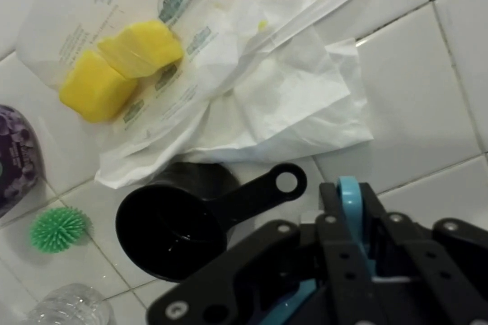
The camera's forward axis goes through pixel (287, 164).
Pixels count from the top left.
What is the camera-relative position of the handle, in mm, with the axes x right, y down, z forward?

(-18, 19, 204)

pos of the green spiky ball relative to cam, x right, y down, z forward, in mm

(-192, 51, 279)

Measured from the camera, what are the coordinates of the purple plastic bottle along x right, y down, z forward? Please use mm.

(-212, -14, 260)

